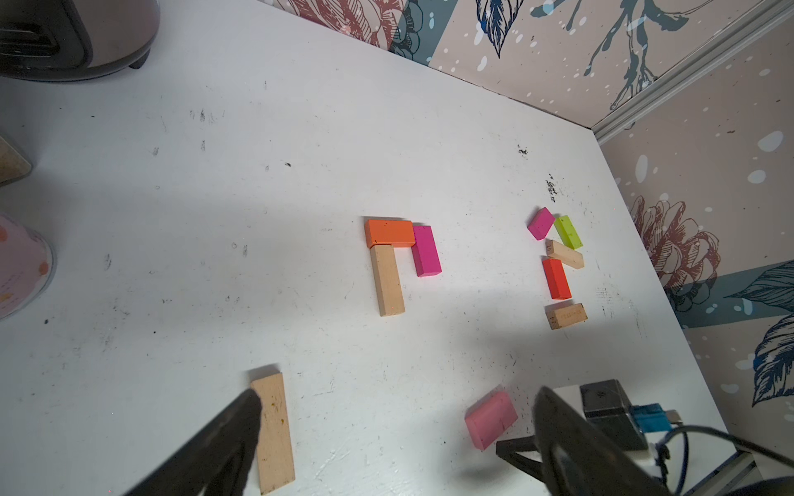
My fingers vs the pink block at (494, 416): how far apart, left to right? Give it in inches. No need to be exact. right: 4 inches
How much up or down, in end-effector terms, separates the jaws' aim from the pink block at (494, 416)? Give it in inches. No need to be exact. down: 8 inches
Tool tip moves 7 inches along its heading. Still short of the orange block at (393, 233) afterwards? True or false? true
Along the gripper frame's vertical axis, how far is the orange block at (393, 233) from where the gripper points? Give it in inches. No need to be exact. down: 2 inches
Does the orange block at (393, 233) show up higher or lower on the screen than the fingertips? higher
